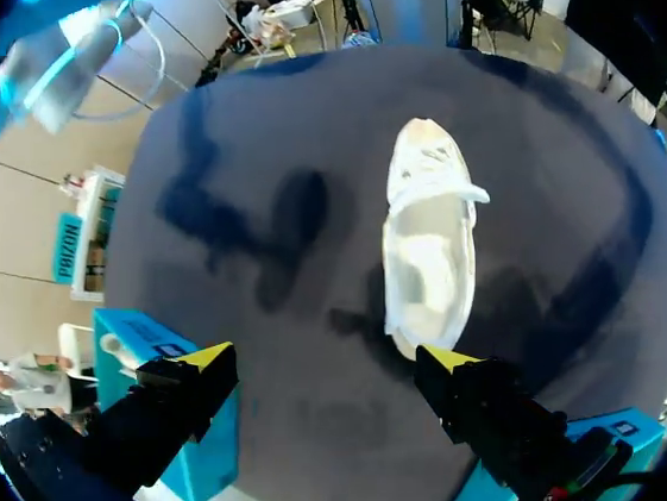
Q1. What is the distance between the surface at [169, 342] and the surface at [377, 52], measured point to point?
A1. about 68.3 cm

Q2. Determine the distance from the surface at [450, 270] to the surface at [296, 231].
A2. about 22.0 cm

Q3. Compare the depth of the surface at [442, 60] and the surface at [450, 270]. Which is farther?
A3. the surface at [442, 60]

Q4. How far does the surface at [377, 52] lie from the point of view of this shot?
A4. about 38.0 cm

Q5. need distance the surface at [165, 338] to the surface at [384, 465]
A5. about 43.8 cm

Q6. Need depth of the surface at [169, 342] from the camera.
A6. about 36.9 cm

